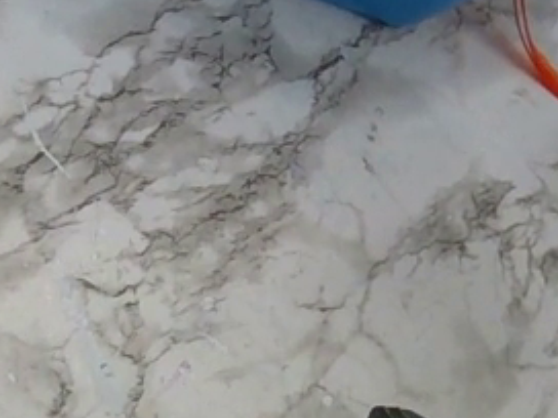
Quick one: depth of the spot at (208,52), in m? 0.447 metres
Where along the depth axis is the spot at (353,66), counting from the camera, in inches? 19.8 inches
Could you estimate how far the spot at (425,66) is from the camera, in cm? 53.7 centimetres
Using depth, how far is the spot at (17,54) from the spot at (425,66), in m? 0.248 metres
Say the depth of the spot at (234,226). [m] 0.419 metres
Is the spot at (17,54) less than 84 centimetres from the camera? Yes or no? Yes
